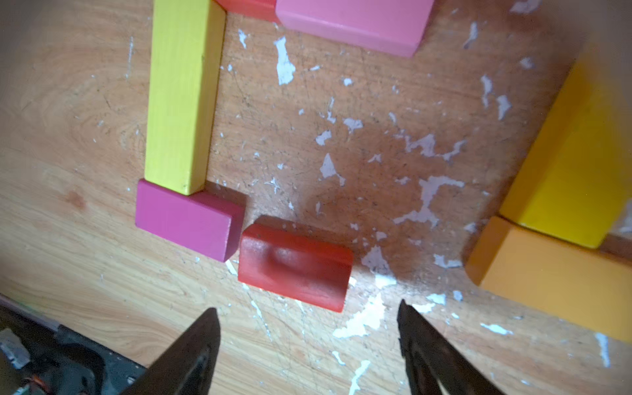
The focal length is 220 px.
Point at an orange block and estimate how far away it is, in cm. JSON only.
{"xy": [554, 277], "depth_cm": 9.1}
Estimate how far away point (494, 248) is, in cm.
9.6
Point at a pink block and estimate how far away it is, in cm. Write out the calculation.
Location: (355, 19)
Edges: (289, 28), (425, 28)
Apparent size = 425 - 289 = 136 px
Real size ≈ 5.9 cm
Depth = focal length * real size / apparent size = 220 * 5.9 / 136 = 9.5 cm
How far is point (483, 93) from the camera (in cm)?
9.6
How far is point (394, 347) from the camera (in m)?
0.130
